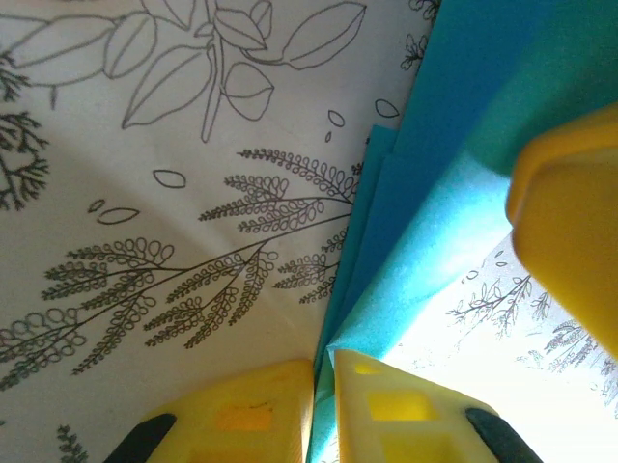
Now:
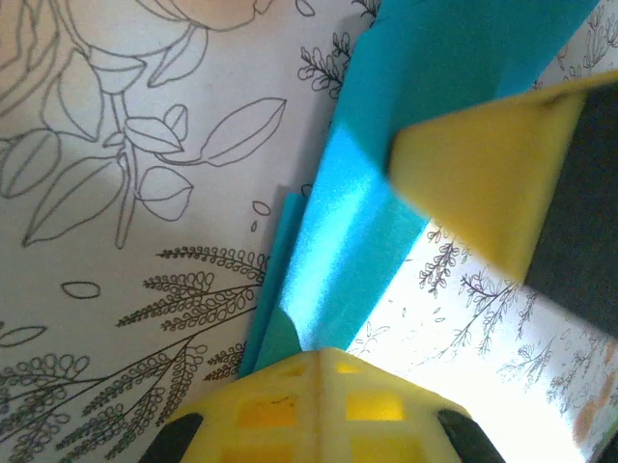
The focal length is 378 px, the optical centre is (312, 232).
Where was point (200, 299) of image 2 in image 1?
[274, 204]
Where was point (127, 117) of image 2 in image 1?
[217, 7]
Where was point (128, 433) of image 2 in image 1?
[205, 327]
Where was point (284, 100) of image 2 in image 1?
[364, 6]
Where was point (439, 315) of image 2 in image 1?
[501, 259]
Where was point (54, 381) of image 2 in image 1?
[144, 264]
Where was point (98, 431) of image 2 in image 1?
[179, 320]
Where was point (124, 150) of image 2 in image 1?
[212, 42]
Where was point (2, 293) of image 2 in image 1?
[104, 172]
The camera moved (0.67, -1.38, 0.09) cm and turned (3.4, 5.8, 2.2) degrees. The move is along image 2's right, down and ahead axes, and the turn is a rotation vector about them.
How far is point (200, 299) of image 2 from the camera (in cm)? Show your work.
Same point in image 1: (274, 204)
Lens distortion: small
Corrected for the turn = (274, 204) rotated by (-3.4, -5.8, -2.2) degrees = (234, 228)
Disparity in y = 228 - 299 = -71 px
Pixels from centre = 228 - 232 = -4 px
Depth = (focal length * move down - pixels from centre * move ahead) / disparity = (378 * (-1.38) - (-4) * 0.09) / (-71) = (-521.64 - (-0.36)) / (-71) = -521.28 / (-71) = 7.3 cm
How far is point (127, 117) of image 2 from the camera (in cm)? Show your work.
Same point in image 1: (217, 7)
Lens distortion: small
Corrected for the turn = (217, 7) rotated by (-3.4, -5.8, -2.2) degrees = (171, 34)
Disparity in y = 34 - 117 = -83 px
Pixels from centre = 34 - 232 = -198 px
Depth = (focal length * move down - pixels from centre * move ahead) / disparity = (378 * (-1.38) - (-198) * 0.09) / (-83) = (-521.64 - (-17.82)) / (-83) = -503.82 / (-83) = 6.1 cm
